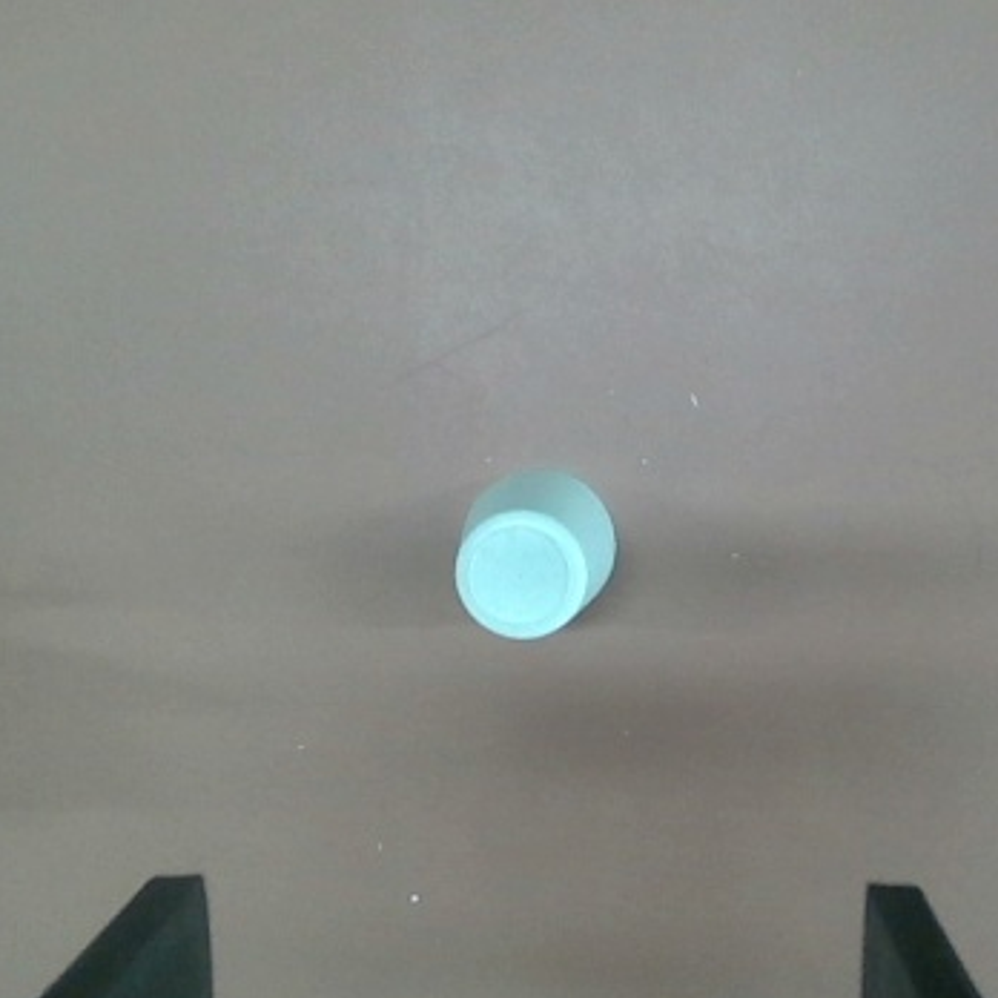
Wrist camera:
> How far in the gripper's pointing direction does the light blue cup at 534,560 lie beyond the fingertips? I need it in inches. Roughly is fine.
12 in
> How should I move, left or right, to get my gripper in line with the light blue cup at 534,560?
left
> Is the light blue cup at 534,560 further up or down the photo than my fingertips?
up
